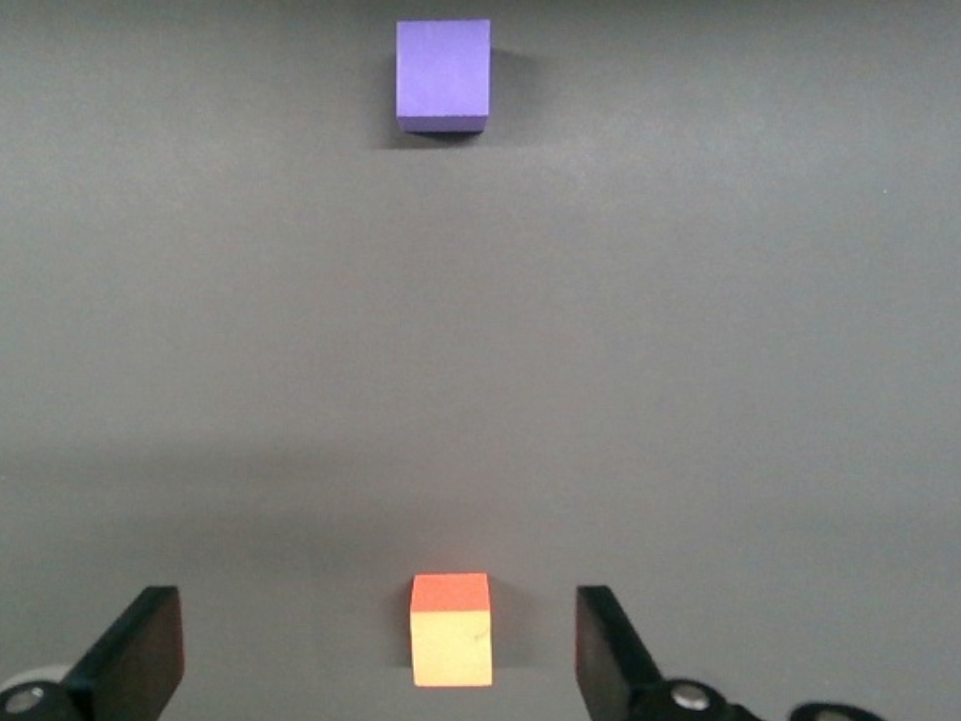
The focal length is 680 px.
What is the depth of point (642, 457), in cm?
53.0
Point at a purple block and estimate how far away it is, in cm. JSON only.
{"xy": [442, 52], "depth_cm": 44.8}
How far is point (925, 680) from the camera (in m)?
0.546
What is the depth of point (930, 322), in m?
0.500
